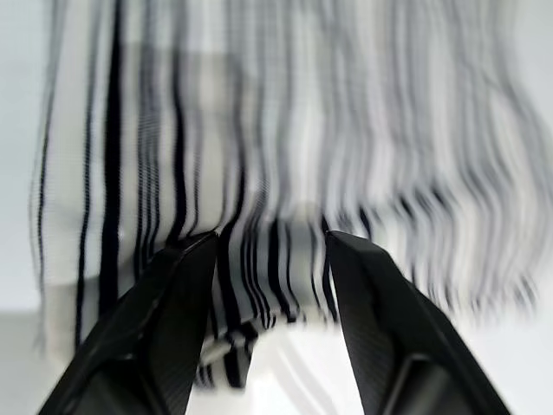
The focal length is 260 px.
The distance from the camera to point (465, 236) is 5.5 in.
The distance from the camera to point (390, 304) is 2.4 in.
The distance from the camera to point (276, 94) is 4.5 in.
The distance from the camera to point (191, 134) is 3.9 in.
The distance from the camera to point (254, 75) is 4.3 in.
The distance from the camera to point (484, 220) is 6.0 in.
